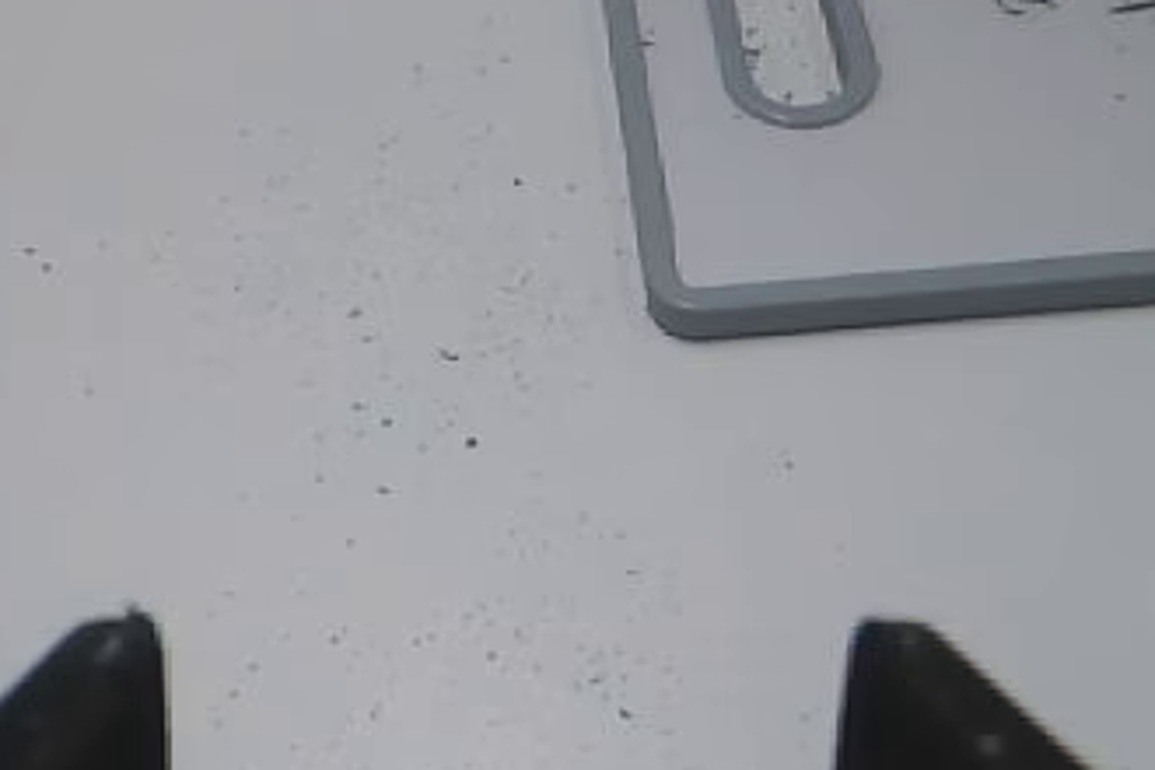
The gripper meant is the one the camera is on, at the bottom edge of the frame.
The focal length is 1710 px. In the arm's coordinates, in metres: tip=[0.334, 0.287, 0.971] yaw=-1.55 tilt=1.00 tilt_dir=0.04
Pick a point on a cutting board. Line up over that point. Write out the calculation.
Cutting board: pixel (1090, 253)
Going straight down, the gripper lands: below the picture
Gap right in the picture ≈ 0.138 m
Gap up in the picture ≈ 0.207 m
Picture right, in the arm's axes = (cos(yaw), sin(yaw)) = (cos(-1.55), sin(-1.55)) = (0.021, -1.000)
Picture up, in the arm's axes = (-sin(yaw), cos(yaw)) = (1.000, 0.021)
Move = gap right * picture right + gap up * picture up = 0.138 * (0.021, -1.000) + 0.207 * (1.000, 0.021) = (0.210, -0.134) m
Goal = tip + move = (0.334, 0.287) + (0.210, -0.134) = (0.544, 0.153) m
Distance to move = sqrt(0.210^2 + (-0.134)^2) = 0.249 m
Lined up already (within 0.02 m)? 0.249 >= 0.02, so no
